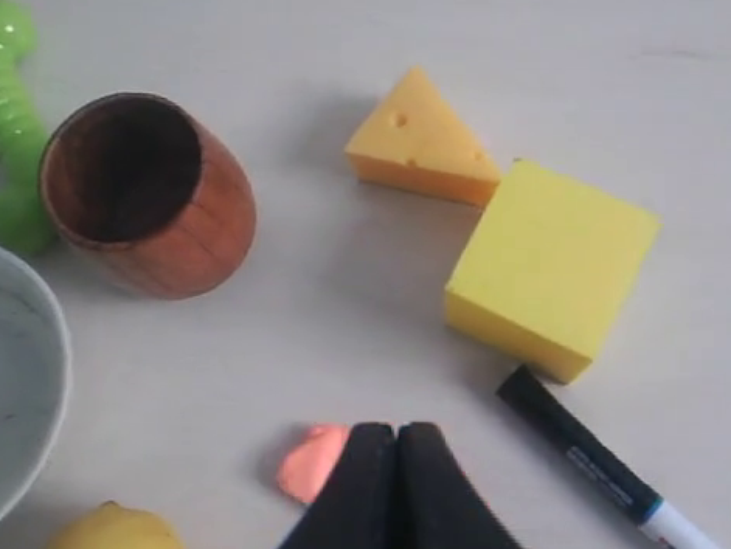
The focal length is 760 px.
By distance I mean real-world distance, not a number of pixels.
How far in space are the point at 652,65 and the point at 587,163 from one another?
0.200 feet

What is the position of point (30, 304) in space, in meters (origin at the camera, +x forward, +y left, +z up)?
(0.339, 0.145, -0.013)

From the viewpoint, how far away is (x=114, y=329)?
0.359 meters

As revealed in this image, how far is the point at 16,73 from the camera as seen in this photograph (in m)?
0.403

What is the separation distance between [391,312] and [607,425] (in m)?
0.105

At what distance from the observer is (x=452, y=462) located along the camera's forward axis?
0.102m

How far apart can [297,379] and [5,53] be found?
0.222 m

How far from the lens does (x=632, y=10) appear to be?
37.8 cm

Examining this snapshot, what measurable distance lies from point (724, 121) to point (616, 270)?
0.128 m

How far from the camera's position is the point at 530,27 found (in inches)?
15.07

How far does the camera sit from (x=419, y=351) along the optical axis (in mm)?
340

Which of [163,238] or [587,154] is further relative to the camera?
[587,154]

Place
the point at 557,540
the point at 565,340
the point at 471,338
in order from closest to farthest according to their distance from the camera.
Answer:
1. the point at 565,340
2. the point at 557,540
3. the point at 471,338

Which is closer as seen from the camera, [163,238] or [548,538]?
[163,238]

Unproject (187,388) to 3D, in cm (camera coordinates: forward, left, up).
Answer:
(34.7, 8.0, -5.1)

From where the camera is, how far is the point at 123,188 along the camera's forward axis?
0.341 m

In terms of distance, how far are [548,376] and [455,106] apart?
139 mm

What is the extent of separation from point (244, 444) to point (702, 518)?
192 millimetres

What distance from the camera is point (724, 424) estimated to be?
1.041ft

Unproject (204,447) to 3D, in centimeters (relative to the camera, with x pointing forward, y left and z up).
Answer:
(33.8, 7.0, -7.6)

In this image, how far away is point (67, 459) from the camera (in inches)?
13.52

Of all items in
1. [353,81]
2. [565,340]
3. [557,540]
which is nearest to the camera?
[565,340]

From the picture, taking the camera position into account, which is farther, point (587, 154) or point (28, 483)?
point (587, 154)
